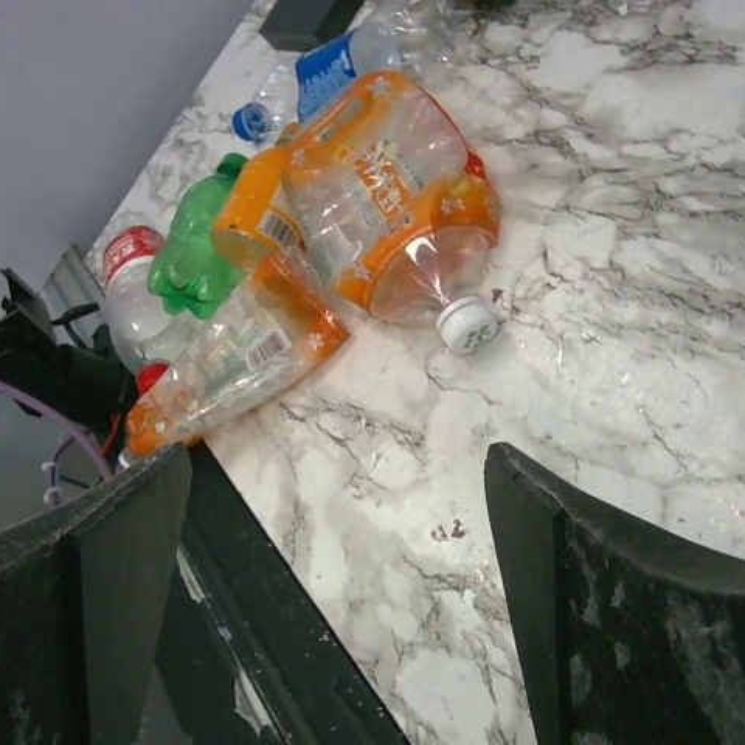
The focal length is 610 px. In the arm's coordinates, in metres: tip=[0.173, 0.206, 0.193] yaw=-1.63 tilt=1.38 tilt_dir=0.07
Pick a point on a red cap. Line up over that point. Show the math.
Red cap: pixel (148, 376)
Spot straight below the gripper: (575, 560)
Error right in the image ≈ -0.287 m
Error up in the image ≈ 0.166 m
Image right, in the arm's axes = (cos(yaw), sin(yaw)) = (cos(-1.63), sin(-1.63)) = (-0.059, -0.998)
Image up, in the arm's axes = (-sin(yaw), cos(yaw)) = (0.998, -0.059)
Move = error right * image right + error up * image up = -0.287 * (-0.059, -0.998) + 0.166 * (0.998, -0.059) = (0.183, 0.277) m
Goal = tip + move = (0.173, 0.206) + (0.183, 0.277) = (0.356, 0.483) m
Length of the move = sqrt(0.183^2 + 0.277^2) = 0.332 m
Lined up before the move (within 0.02 m)? 0.332 >= 0.02, so no
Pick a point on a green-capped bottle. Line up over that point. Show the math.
Green-capped bottle: pixel (193, 278)
Spot straight below the gripper: (575, 560)
Error right in the image ≈ -0.236 m
Error up in the image ≈ 0.230 m
Image right, in the arm's axes = (cos(yaw), sin(yaw)) = (cos(-1.63), sin(-1.63)) = (-0.059, -0.998)
Image up, in the arm's axes = (-sin(yaw), cos(yaw)) = (0.998, -0.059)
Move = error right * image right + error up * image up = -0.236 * (-0.059, -0.998) + 0.230 * (0.998, -0.059) = (0.243, 0.222) m
Goal = tip + move = (0.173, 0.206) + (0.243, 0.222) = (0.416, 0.428) m
Length of the move = sqrt(0.243^2 + 0.222^2) = 0.329 m
Lined up before the move (within 0.02 m)? 0.329 >= 0.02, so no
